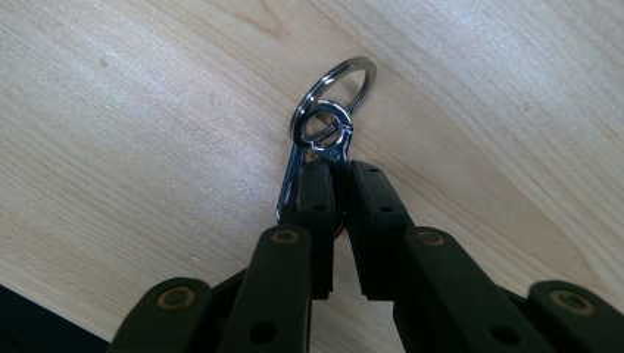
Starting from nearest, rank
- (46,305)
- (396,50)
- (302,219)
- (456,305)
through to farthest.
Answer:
(456,305) < (302,219) < (396,50) < (46,305)

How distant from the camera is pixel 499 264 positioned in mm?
115

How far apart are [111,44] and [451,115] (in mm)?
107

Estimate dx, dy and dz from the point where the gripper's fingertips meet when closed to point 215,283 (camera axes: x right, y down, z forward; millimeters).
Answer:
(-44, 33, 6)

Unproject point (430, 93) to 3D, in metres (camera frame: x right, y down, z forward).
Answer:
(0.037, -0.026, 0.099)

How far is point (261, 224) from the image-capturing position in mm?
112

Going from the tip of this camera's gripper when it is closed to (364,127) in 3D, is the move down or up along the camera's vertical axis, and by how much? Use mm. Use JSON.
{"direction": "up", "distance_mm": 22}

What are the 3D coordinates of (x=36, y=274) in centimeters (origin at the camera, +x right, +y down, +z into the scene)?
(-10.2, 3.6, 11.8)

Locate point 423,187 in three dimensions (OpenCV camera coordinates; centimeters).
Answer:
(3.8, 0.4, 10.8)

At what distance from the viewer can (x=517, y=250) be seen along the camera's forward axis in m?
0.114

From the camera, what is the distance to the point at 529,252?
0.114 meters

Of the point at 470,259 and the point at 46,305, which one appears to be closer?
the point at 470,259

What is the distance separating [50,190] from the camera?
109 millimetres

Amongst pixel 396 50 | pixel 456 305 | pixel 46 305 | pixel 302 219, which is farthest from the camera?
pixel 46 305

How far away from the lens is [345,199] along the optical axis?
0.093 meters

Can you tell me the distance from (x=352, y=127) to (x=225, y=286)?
0.196ft

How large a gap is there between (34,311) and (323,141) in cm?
13.2

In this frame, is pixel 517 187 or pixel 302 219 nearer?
pixel 302 219

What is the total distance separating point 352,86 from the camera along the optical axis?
0.099 meters

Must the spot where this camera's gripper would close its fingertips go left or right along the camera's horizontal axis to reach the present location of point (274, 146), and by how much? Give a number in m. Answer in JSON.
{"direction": "left", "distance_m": 0.021}

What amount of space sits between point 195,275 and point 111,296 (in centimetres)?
3.4

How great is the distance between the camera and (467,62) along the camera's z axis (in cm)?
9.6

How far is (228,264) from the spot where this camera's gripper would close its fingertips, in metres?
0.046

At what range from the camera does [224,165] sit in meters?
0.106

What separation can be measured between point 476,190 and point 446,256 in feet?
0.170
